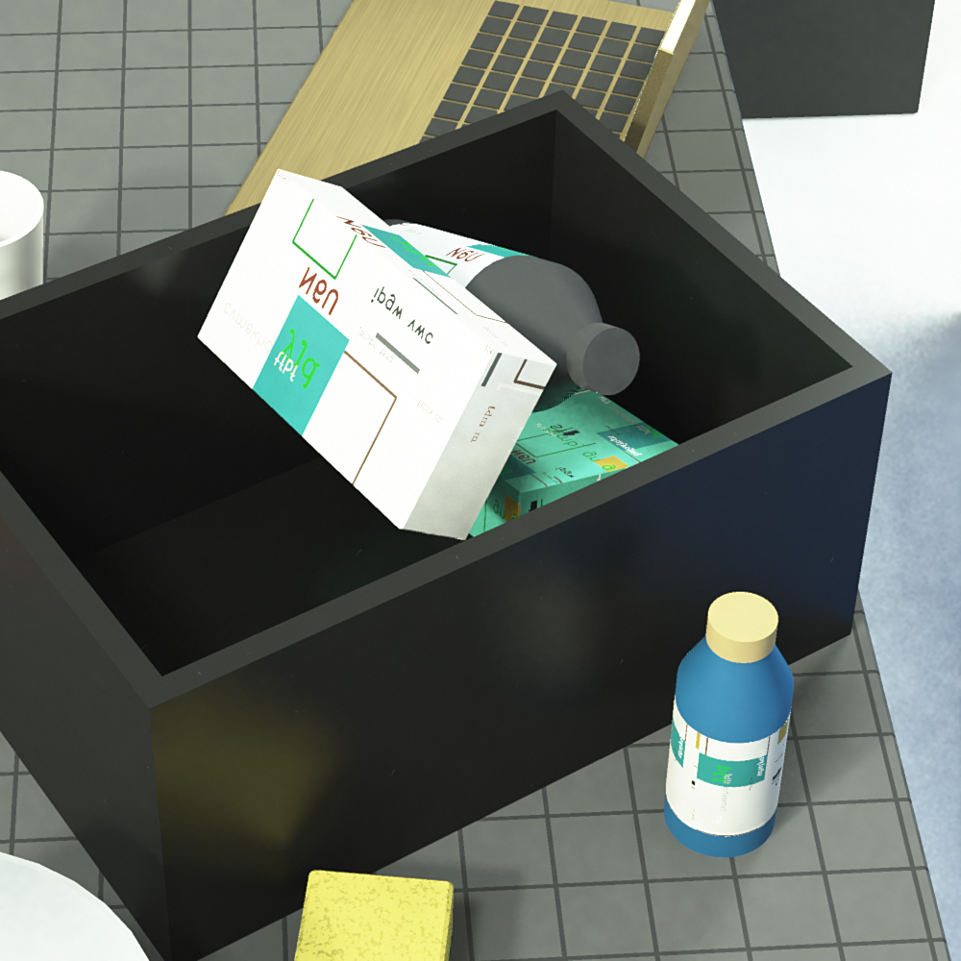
> Camera distance of pixel (x=358, y=68)?
5.6ft.
> From the camera's viewpoint, is the bottle at (x=729, y=731) closer in than pixel (x=655, y=368)?
yes
> how far away is the box at (x=375, y=356) from the bottle at (x=729, y=731)
I'd say 0.7ft.
> At what distance from the camera does the box at (x=375, y=356) appear?
Around 4.0ft.
> What is the depth value of pixel (x=12, y=393)?
Around 4.3ft.
